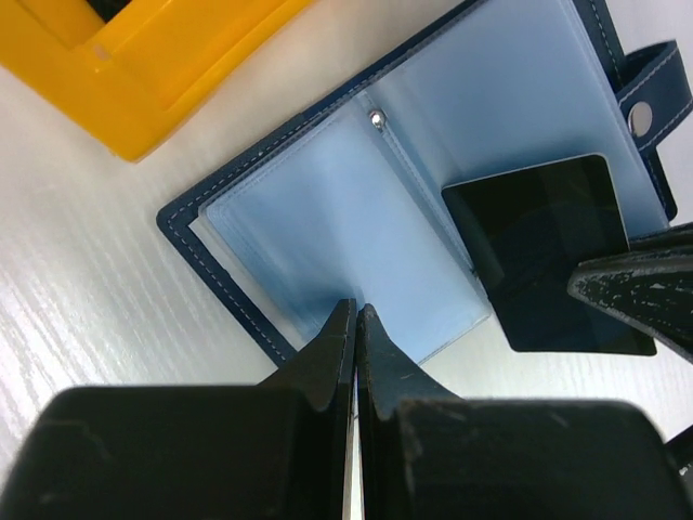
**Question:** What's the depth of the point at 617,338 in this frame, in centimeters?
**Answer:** 15.2 centimeters.

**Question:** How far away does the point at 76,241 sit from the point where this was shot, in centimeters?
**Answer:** It's roughly 12.8 centimeters from the lens.

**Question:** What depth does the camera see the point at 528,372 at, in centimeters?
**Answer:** The camera is 19.2 centimeters from the point at 528,372.

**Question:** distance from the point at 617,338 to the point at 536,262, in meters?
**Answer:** About 0.040 meters apart.

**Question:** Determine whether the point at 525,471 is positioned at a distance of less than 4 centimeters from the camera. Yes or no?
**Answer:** Yes

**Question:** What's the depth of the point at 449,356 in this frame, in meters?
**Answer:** Roughly 0.177 meters.

